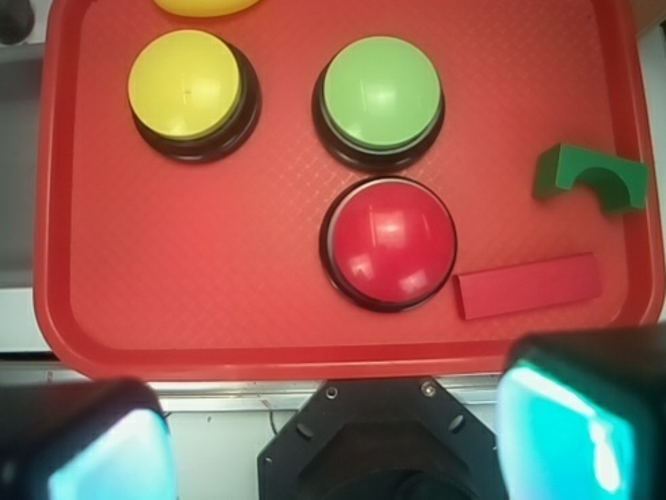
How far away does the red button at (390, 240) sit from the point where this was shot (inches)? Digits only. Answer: 10.5
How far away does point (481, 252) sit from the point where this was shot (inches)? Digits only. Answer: 11.5
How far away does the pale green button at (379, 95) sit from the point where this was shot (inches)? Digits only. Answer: 10.5
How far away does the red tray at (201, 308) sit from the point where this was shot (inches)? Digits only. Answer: 11.5
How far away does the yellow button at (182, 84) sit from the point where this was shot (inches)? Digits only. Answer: 10.6
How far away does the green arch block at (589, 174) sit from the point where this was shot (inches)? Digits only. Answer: 11.1
